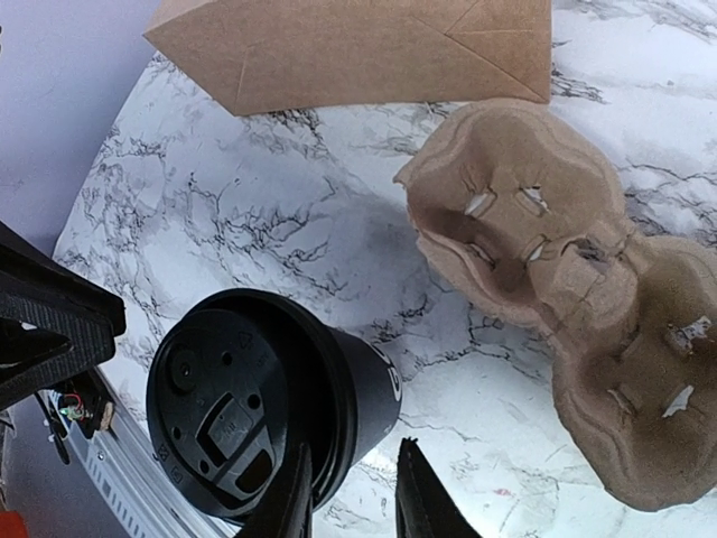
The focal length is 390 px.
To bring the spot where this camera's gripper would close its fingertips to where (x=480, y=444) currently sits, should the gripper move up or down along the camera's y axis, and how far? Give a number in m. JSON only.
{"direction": "down", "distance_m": 0.045}

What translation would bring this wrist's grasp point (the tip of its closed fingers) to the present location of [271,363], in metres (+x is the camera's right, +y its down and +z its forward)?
(-0.024, -0.023, 0.015)

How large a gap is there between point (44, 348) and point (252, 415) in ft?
0.25

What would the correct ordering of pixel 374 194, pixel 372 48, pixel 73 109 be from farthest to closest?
pixel 73 109 > pixel 374 194 > pixel 372 48

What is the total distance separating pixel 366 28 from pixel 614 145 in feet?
0.53

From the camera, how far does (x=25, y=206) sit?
0.42 meters

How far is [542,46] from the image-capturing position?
0.17 meters

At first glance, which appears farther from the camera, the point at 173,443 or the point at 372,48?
the point at 372,48

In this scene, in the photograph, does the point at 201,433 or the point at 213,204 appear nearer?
the point at 201,433

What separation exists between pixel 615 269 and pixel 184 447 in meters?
0.18

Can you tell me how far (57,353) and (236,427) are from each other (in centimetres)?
6.5

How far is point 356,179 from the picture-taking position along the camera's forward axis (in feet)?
0.84

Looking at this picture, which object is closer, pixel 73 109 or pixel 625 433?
pixel 625 433

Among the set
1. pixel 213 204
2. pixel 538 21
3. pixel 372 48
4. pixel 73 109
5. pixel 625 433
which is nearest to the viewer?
pixel 625 433

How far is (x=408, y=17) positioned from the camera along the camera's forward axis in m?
0.18

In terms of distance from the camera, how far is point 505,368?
7.48 inches

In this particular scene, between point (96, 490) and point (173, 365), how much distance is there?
35.2 cm

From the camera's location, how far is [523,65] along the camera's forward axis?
186 millimetres

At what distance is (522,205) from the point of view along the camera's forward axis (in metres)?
0.20

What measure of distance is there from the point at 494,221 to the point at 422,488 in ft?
0.55

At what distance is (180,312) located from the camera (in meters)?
0.30

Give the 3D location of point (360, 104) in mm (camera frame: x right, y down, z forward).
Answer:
(8, -118, 269)

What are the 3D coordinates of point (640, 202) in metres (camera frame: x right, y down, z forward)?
(0.165, -0.036, 0.174)

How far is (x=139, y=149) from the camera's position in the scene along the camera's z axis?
39.3cm

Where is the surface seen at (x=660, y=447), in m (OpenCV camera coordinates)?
(0.146, 0.086, 0.126)

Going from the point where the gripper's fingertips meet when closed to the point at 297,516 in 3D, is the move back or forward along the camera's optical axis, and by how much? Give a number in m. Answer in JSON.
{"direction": "back", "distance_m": 0.020}

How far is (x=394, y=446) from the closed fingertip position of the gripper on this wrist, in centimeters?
12.5
